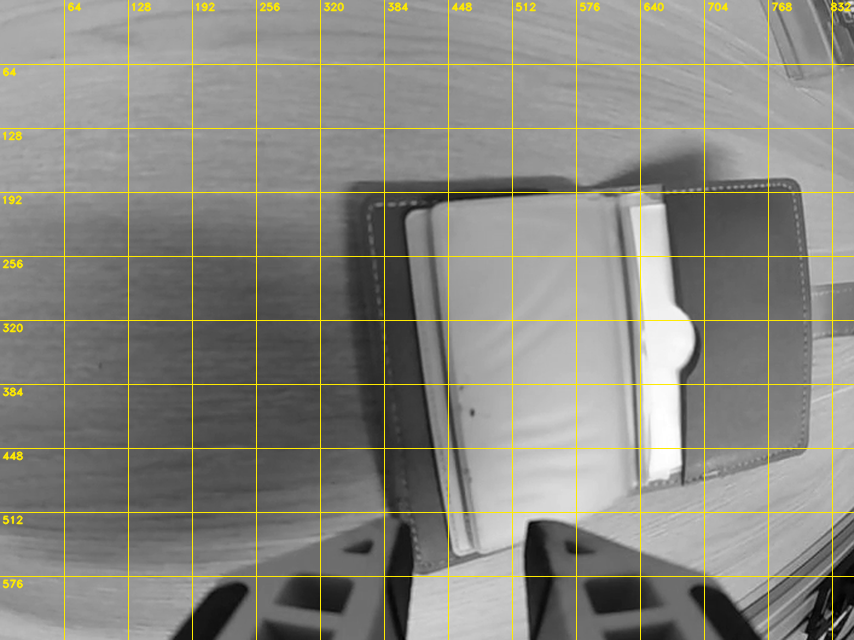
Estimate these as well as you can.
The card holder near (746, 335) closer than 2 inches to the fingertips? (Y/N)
N
